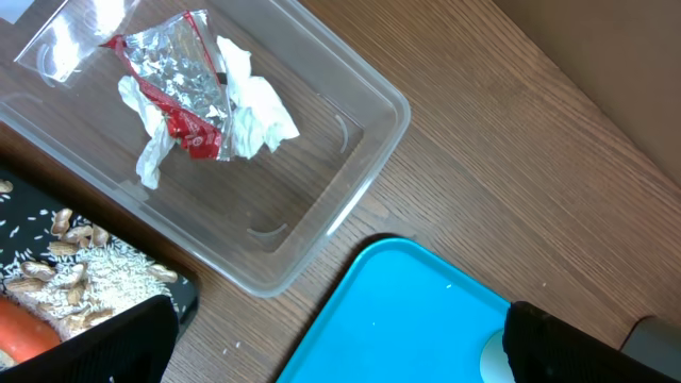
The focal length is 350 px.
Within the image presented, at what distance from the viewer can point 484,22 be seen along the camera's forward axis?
381mm

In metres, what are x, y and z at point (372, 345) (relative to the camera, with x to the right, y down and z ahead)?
(0.032, 0.159, 0.359)

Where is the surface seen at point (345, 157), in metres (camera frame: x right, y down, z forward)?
(0.003, -0.035, 0.356)

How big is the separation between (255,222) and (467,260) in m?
0.23

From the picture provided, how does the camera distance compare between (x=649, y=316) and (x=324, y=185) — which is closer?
(x=324, y=185)

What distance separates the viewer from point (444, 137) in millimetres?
374

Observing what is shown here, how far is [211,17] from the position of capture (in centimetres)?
33.4

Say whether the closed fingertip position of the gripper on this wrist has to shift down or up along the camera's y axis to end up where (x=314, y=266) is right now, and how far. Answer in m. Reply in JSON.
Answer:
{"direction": "down", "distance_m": 0.042}

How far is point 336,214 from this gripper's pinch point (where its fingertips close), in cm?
16.5

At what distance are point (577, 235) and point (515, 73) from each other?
0.658ft

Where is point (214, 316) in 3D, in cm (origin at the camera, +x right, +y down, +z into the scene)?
(-12.5, 12.1, 33.6)

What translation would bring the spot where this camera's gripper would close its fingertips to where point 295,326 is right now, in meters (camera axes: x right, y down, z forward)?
(-0.047, 0.101, 0.253)

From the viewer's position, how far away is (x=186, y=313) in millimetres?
326

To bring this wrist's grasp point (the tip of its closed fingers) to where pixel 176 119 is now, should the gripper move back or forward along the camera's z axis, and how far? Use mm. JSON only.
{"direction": "forward", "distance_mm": 185}

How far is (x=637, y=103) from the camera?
366mm

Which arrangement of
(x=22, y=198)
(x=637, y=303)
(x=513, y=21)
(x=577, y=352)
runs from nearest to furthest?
(x=577, y=352), (x=22, y=198), (x=513, y=21), (x=637, y=303)

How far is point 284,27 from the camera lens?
0.884ft

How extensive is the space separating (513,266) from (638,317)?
0.18 meters

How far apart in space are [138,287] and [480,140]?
1.229ft

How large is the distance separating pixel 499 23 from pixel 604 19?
0.10 metres

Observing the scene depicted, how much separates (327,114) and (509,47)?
0.729ft

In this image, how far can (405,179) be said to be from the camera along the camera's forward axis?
367 mm

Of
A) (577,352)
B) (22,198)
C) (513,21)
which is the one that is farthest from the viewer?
(513,21)

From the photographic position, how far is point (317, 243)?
0.25 m

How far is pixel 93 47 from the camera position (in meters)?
0.32

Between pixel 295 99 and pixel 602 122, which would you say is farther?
pixel 602 122

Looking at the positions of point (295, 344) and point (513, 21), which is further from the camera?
point (513, 21)
